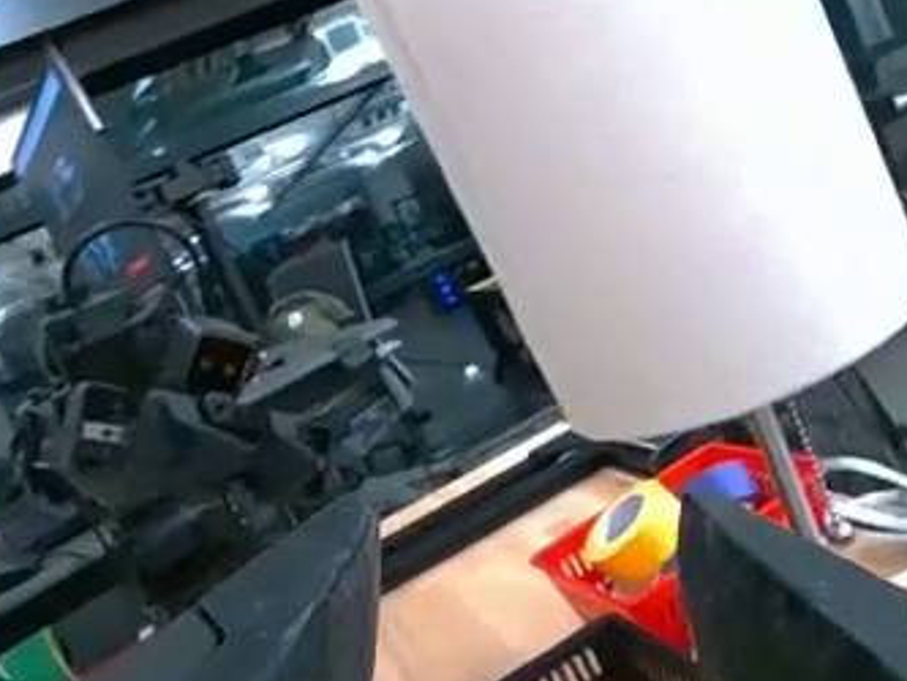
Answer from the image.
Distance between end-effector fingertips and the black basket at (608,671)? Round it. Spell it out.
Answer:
Thirty-six centimetres
